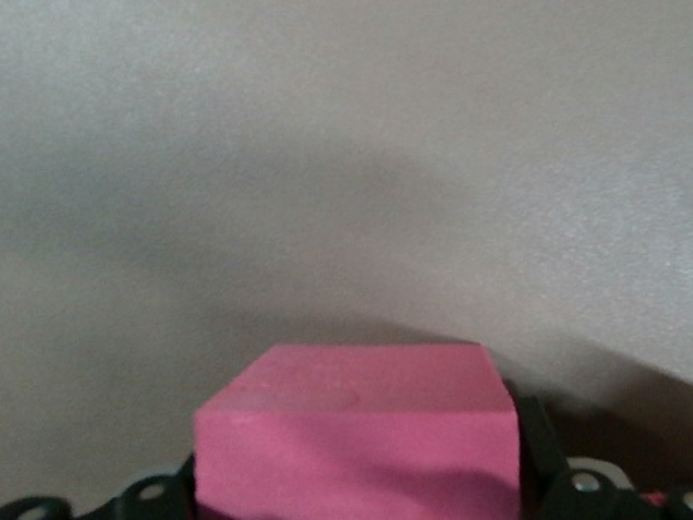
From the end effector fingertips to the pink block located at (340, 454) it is 6 centimetres.
